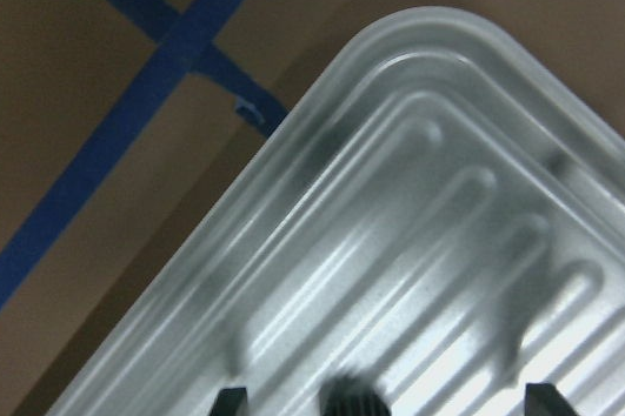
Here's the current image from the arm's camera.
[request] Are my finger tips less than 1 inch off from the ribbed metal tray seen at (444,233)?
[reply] No
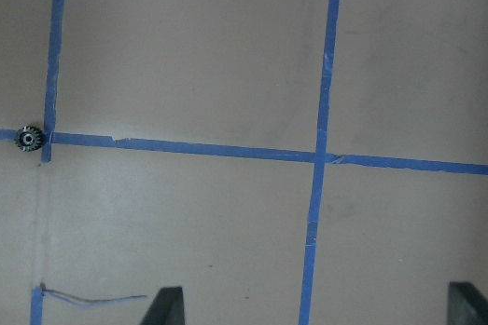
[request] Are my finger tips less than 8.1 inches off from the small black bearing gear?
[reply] No
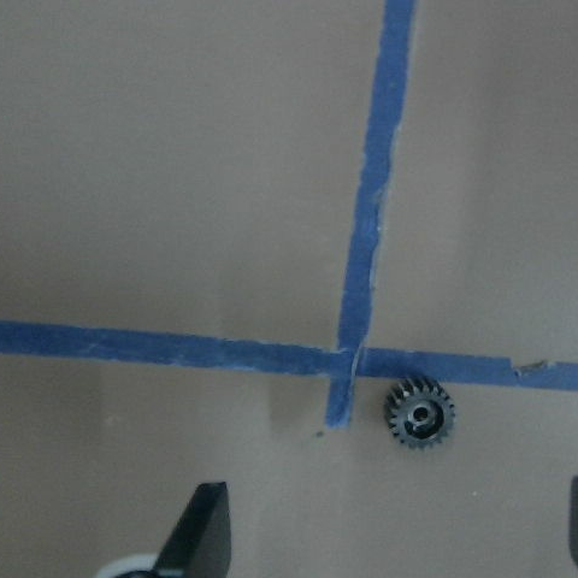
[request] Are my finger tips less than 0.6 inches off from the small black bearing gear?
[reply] No
